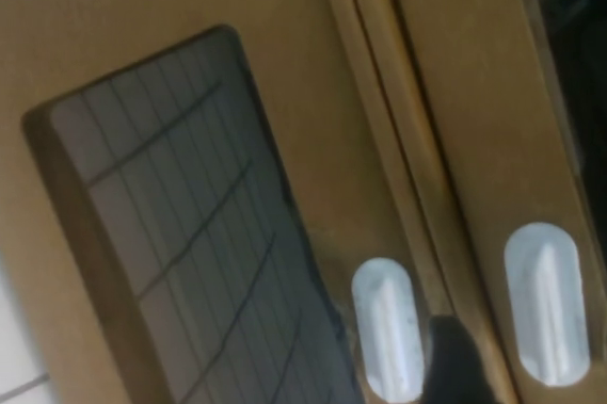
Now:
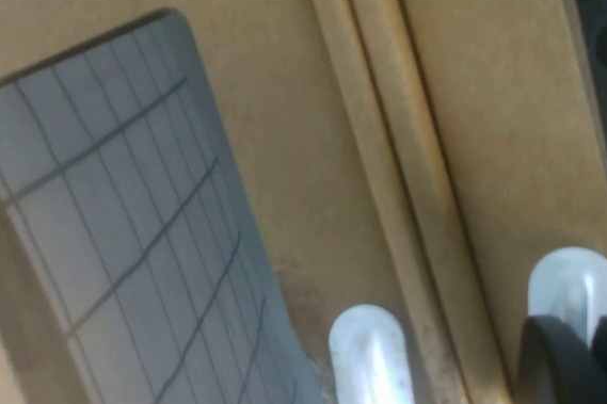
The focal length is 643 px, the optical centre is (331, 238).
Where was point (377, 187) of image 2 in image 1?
[387, 162]
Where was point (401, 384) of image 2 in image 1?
[409, 320]
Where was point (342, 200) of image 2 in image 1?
[360, 174]
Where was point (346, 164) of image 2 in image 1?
[363, 145]
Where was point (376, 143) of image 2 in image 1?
[386, 128]
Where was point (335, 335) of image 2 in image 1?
[356, 282]
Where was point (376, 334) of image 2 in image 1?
[388, 281]
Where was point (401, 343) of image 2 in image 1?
[409, 289]
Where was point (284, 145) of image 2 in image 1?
[314, 132]
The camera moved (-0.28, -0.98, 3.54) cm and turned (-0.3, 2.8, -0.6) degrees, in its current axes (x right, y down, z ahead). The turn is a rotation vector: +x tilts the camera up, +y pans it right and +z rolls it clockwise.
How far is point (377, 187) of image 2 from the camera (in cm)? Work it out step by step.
Match in image 1: (387, 162)
Lens distortion: small
Corrected for the turn = (387, 162) rotated by (0.3, -2.8, 0.6) degrees = (356, 159)
Shift in y = 159 - 187 = -28 px
Pixels from centre = 159 - 238 = -79 px
Depth = (focal length * move down - pixels from centre * move ahead) / shift = (643 * (-0.98) - (-79) * 3.54) / (-28) = (-630.14 - (-279.66)) / (-28) = -350.48 / (-28) = 12.5 cm
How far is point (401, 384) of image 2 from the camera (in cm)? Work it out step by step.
Match in image 1: (409, 320)
Lens distortion: small
Corrected for the turn = (409, 320) rotated by (0.3, -2.8, 0.6) degrees = (376, 317)
Shift in y = 317 - 384 = -67 px
Pixels from centre = 317 - 238 = 79 px
Depth = (focal length * move down - pixels from centre * move ahead) / shift = (643 * (-0.98) - 79 * 3.54) / (-67) = (-630.14 - 279.66) / (-67) = -909.8 / (-67) = 13.6 cm
